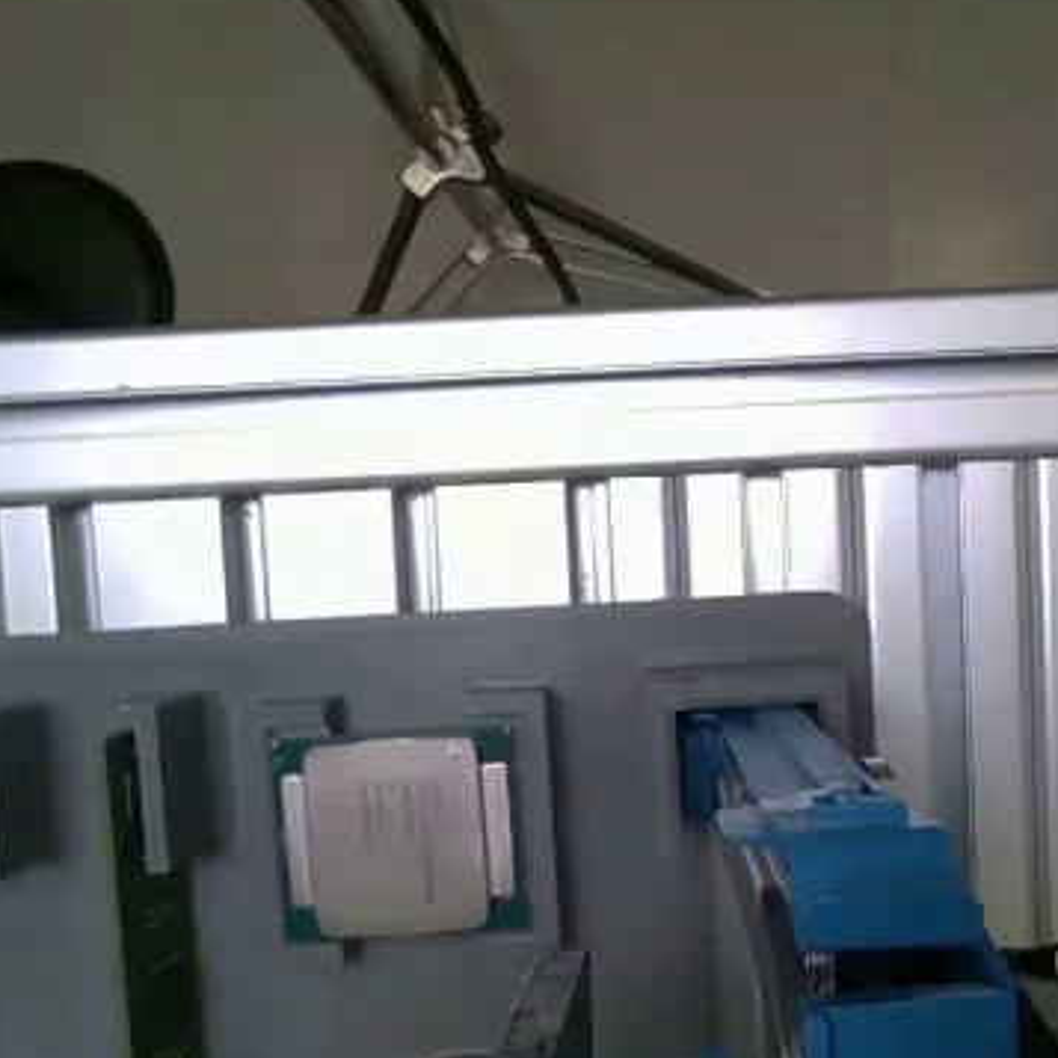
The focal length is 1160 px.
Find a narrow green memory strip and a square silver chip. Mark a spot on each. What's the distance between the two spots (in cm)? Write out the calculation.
Narrow green memory strip: pixel (143, 917), depth ≈ 24.1 cm
Square silver chip: pixel (395, 837), depth ≈ 24.6 cm
Gap across the image ≈ 5.4 cm
Depth gap = 24.6 - 24.1 = 0.5 cm
Straight-line distance = √(gap across the image² + depth gap²) = √(5.4² + 0.5²) = 5.4 cm
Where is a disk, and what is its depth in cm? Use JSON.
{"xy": [860, 1050], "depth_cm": 10.8}
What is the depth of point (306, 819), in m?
0.247
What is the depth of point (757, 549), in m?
0.265
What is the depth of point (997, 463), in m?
0.264
